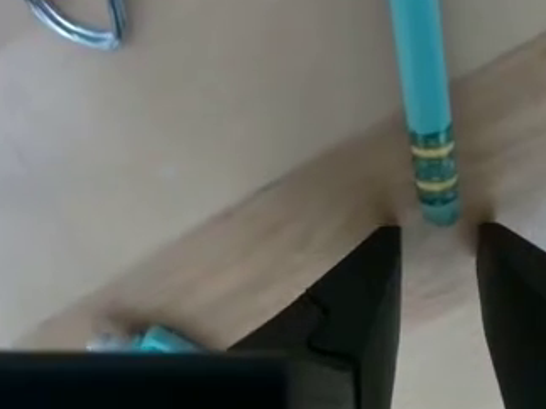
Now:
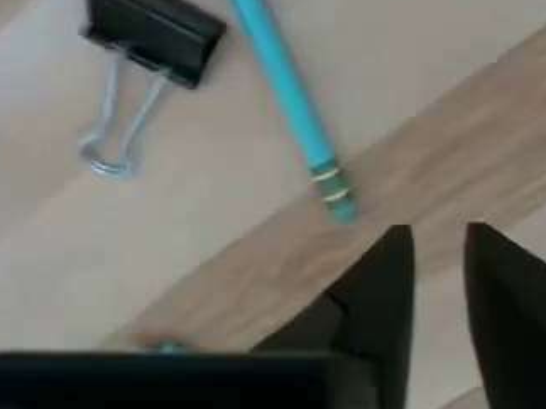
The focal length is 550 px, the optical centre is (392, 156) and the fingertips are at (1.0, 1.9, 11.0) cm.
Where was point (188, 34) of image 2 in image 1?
out of view
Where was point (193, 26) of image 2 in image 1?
out of view
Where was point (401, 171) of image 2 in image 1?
out of view
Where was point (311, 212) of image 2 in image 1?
[392, 151]
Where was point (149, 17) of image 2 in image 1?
out of view
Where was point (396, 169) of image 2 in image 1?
out of view
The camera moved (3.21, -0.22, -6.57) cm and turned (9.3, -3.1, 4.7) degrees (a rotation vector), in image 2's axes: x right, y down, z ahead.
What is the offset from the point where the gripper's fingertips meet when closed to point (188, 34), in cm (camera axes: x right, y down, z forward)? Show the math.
In image 1: out of view, so can't triangulate
Depth ≈ 14.1 cm
Right of the camera = (x - centre x) · depth / focal length = (188 - 392) · 14.1 / 550 = -5.2 cm
Down from the camera = (y - centre y) · depth / focal length = (34 - 156) · 14.1 / 550 = -3.1 cm
Offset = (right, down, depth) - fingertips = (-5.2, -3.1, 14.1) - (1.0, 1.9, 11.0) = (-6.2, -5.0, 3.1) cm
Between the fingers? no
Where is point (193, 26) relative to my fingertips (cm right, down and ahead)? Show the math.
In image 1: out of view, so can't triangulate
Depth ≈ 14.2 cm
Right of the camera = (x - centre x) · depth / focal length = (193 - 392) · 14.2 / 550 = -5.1 cm
Down from the camera = (y - centre y) · depth / focal length = (26 - 156) · 14.2 / 550 = -3.4 cm
Offset = (right, down, depth) - fingertips = (-5.1, -3.4, 14.2) - (1.0, 1.9, 11.0) = (-6.1, -5.3, 3.2) cm
Between the fingers? no
